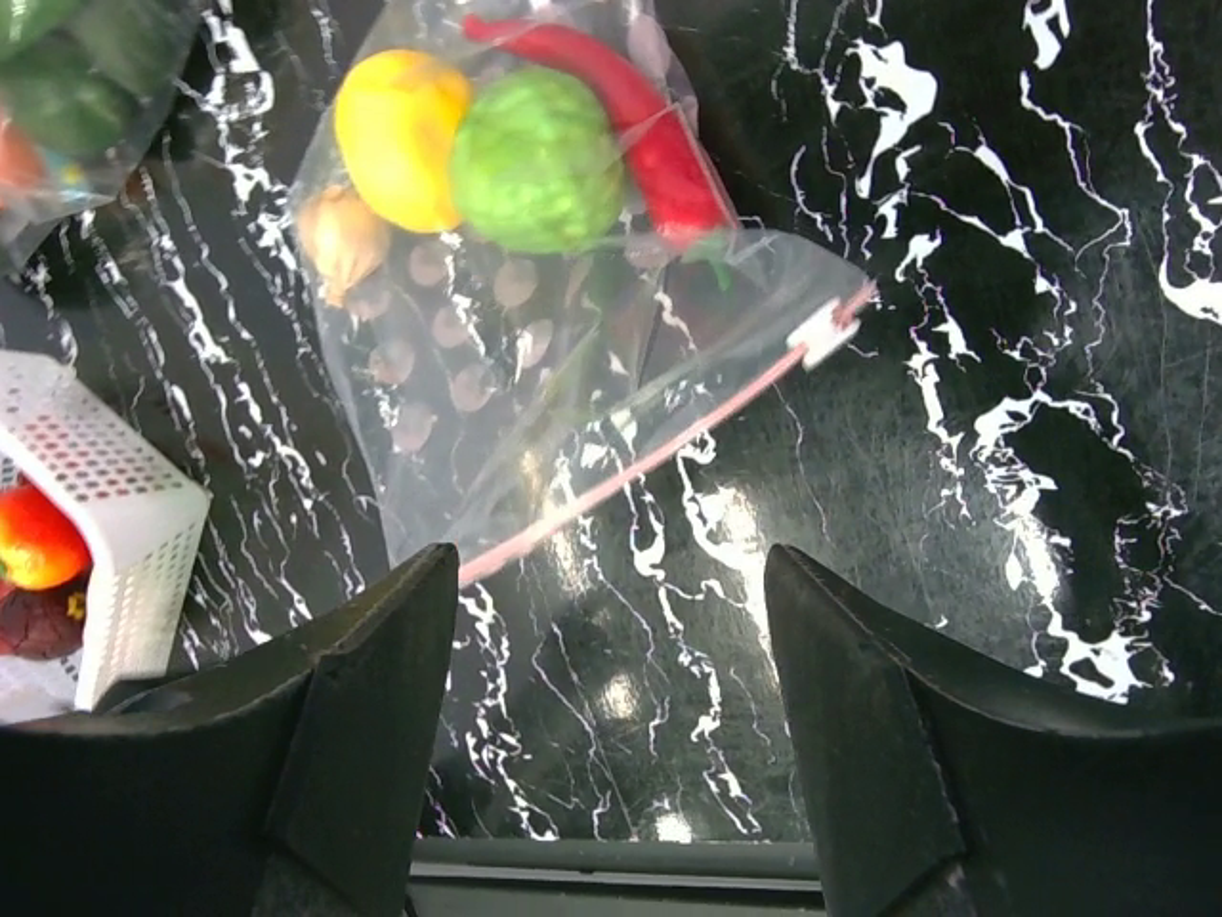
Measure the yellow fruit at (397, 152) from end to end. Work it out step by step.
Real size ≈ 7.1 cm
Edge pixels: (390, 221), (408, 50)
Size in pixels = √((408 - 390)² + (221 - 50)²) = 172 px
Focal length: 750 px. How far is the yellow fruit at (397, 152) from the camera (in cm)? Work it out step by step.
Distance = focal length × real size / size in pixels = 750 × 7.1 / 172 = 31.0 cm
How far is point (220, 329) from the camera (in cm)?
49.2
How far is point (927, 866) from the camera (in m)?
0.074
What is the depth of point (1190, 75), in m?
0.253
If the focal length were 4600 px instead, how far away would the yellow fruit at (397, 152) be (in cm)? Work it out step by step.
Distance = focal length × real size / size in pixels = 4600 × 7.1 / 172 = 189.9 cm
